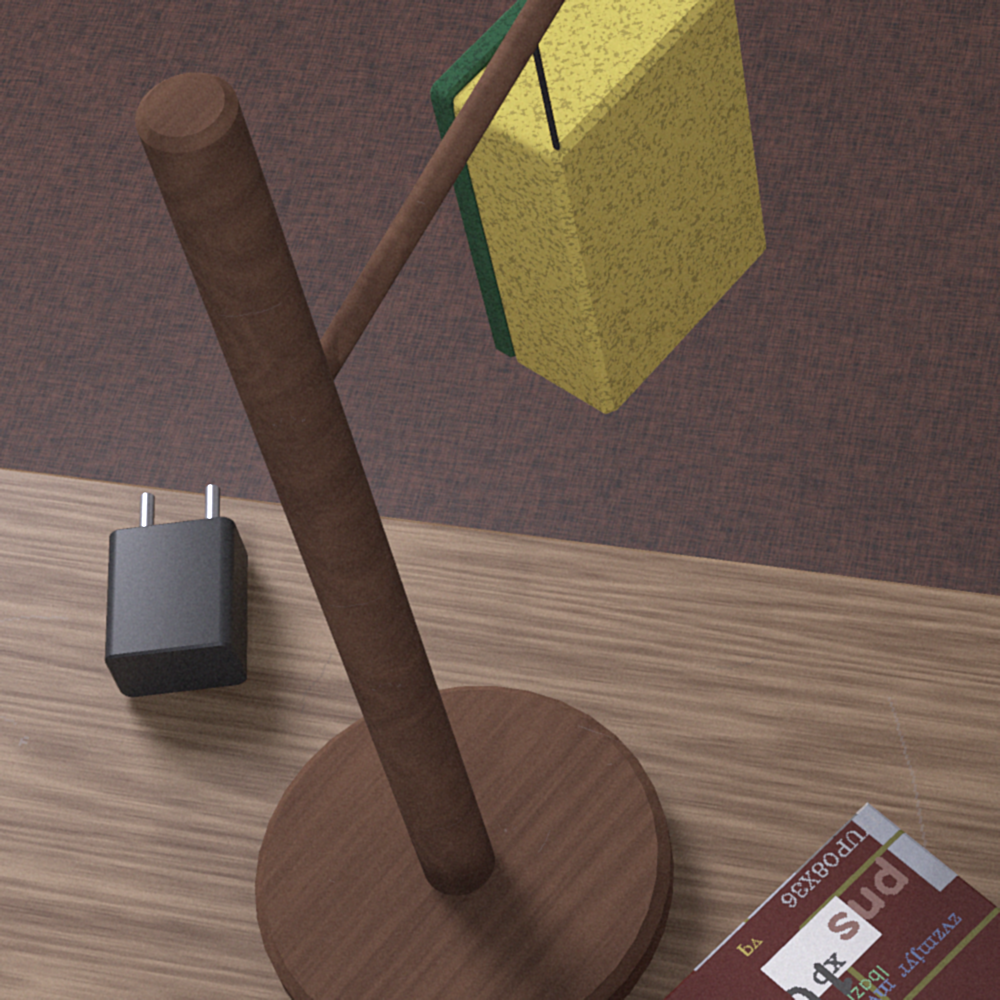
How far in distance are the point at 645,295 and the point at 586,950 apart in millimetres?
170

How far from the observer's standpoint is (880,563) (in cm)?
160.9

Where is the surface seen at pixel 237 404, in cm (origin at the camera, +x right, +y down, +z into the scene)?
(-15.1, -5.5, 173.6)

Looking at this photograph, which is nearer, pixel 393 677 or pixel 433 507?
pixel 393 677

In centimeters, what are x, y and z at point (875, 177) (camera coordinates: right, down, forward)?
(21.9, -18.8, 175.6)

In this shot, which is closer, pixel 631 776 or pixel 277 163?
pixel 631 776

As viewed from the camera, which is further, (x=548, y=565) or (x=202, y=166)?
(x=548, y=565)

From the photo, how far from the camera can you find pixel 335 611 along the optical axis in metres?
0.658

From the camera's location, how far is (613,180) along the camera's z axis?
2.181 feet

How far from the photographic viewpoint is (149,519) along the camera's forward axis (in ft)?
2.794

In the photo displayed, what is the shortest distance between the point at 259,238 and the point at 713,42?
0.157 metres

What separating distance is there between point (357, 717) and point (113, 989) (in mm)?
99

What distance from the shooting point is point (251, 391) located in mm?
590

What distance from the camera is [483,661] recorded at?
32.44 inches

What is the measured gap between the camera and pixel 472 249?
702 mm

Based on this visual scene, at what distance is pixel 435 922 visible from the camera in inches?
30.16

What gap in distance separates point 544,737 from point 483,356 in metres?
0.948

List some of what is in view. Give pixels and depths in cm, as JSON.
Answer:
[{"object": "sponge", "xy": [614, 191], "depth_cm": 66.7}]
